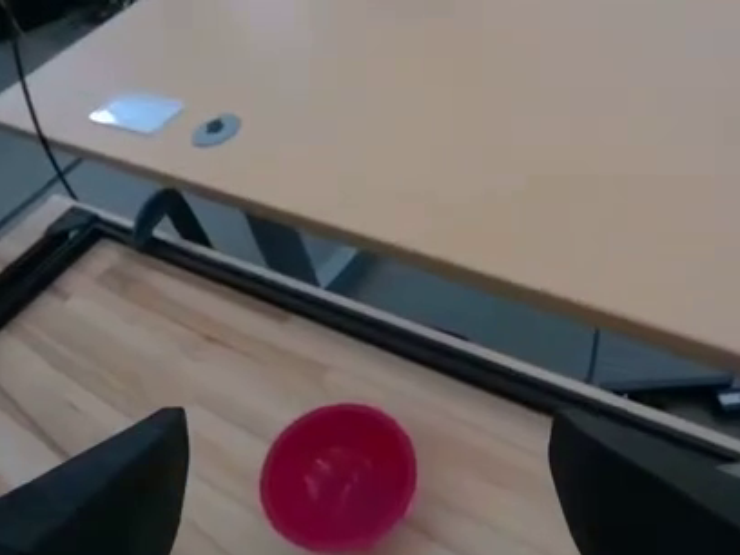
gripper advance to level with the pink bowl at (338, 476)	30.0 cm
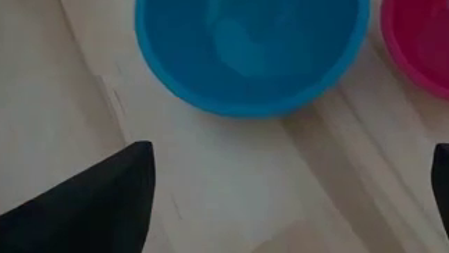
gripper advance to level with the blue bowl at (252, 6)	25.7 cm
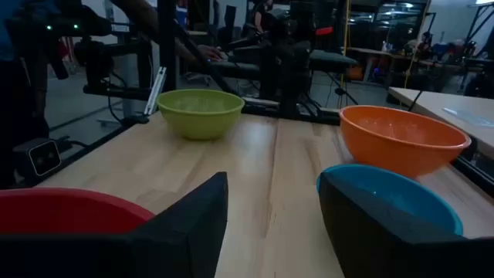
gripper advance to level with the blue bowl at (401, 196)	19.0 cm
